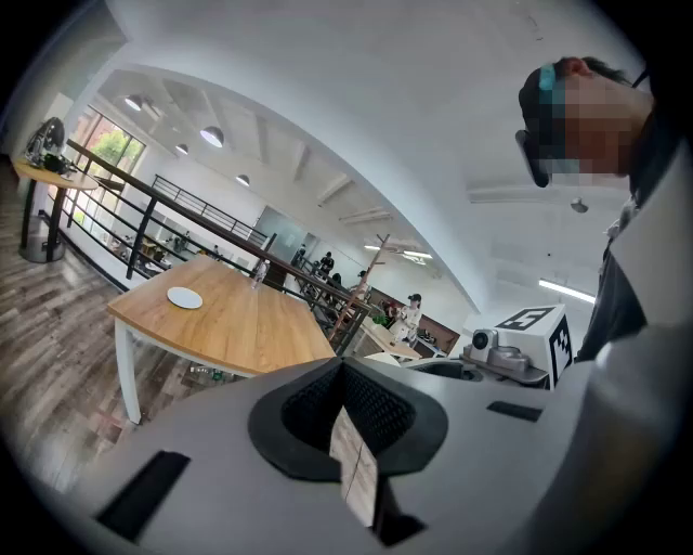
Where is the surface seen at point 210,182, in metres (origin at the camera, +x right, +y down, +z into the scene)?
(-5.256, -3.703, 4.758)

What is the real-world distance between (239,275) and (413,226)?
6.192ft

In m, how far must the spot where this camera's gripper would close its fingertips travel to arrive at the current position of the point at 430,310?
5.340

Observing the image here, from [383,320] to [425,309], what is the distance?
3.441 m

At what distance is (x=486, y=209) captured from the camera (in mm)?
2133

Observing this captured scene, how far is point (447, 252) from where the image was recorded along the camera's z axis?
2230 millimetres

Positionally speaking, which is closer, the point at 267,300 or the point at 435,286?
the point at 267,300

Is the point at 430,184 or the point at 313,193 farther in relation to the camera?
the point at 313,193

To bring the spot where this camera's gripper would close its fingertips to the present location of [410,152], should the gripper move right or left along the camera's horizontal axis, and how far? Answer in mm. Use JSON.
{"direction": "right", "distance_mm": 830}

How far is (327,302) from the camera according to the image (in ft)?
10.367

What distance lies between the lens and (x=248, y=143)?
12.876ft

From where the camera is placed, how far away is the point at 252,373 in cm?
46.2

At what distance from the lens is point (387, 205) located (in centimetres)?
175.0

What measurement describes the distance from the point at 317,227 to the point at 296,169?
2.407 metres

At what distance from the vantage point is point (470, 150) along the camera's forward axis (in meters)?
1.533

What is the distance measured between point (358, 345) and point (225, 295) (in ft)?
8.541

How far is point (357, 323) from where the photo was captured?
77.15 inches

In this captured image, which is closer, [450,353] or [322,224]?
[450,353]

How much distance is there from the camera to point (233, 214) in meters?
5.414

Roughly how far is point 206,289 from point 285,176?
660.9 centimetres

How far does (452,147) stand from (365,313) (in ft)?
8.427

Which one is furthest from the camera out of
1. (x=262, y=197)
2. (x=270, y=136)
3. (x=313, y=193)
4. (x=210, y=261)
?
(x=313, y=193)

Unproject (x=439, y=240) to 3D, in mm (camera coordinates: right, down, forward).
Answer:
(1335, -529, 2102)

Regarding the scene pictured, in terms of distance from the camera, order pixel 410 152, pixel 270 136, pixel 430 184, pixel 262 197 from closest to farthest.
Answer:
pixel 410 152 → pixel 430 184 → pixel 270 136 → pixel 262 197

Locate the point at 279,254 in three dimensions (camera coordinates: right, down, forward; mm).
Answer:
(-2808, -993, 6701)

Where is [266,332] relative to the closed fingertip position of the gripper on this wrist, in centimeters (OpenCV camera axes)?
(-38.6, 21.3, 61.3)

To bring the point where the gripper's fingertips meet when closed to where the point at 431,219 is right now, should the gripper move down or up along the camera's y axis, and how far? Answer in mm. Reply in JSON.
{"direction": "up", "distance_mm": 834}
